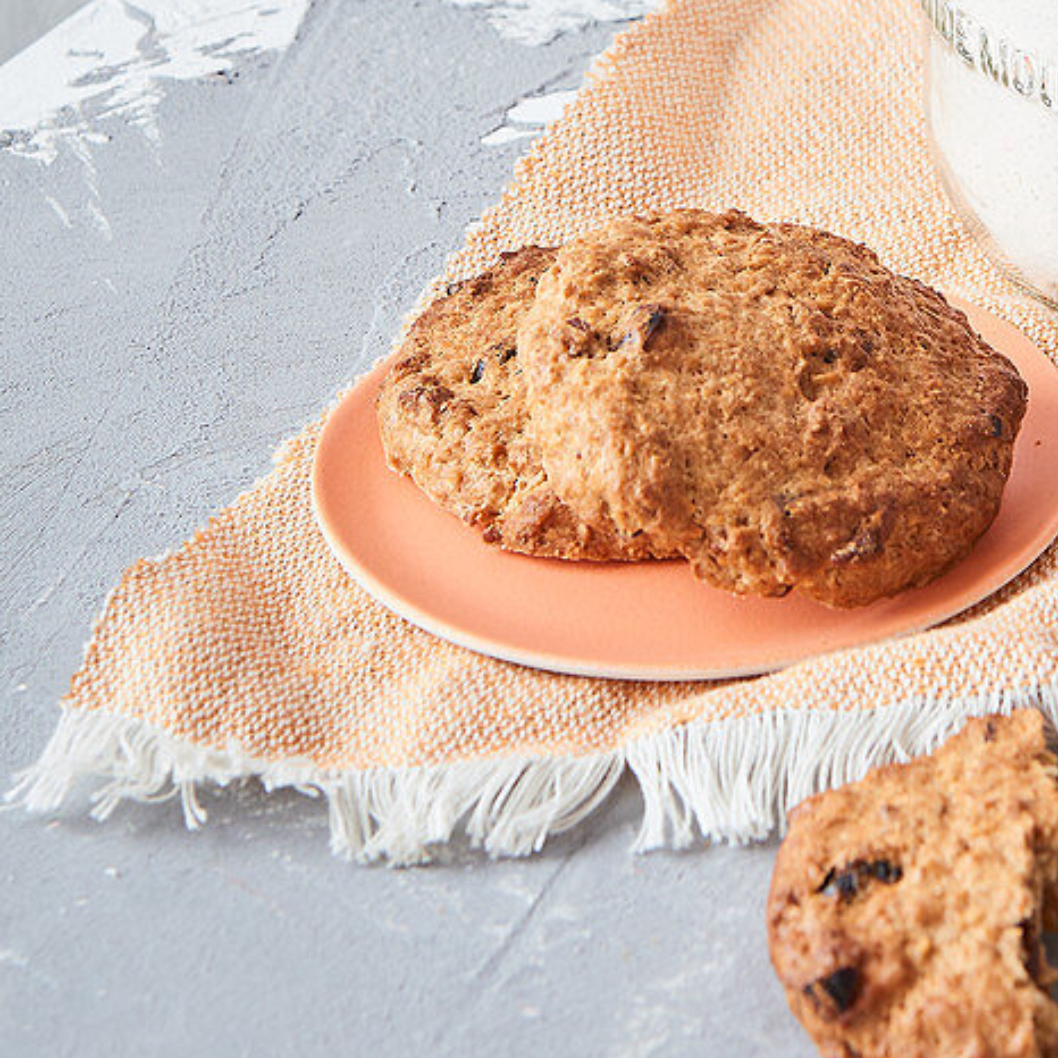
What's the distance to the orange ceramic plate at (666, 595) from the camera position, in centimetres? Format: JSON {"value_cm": 51.4}
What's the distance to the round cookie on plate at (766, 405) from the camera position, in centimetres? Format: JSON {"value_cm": 50.8}
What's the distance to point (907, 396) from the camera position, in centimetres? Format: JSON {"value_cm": 52.0}
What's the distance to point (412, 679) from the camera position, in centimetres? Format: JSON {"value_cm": 50.4}
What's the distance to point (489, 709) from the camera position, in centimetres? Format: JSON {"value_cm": 49.6}
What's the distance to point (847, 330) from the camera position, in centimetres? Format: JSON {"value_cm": 52.4}
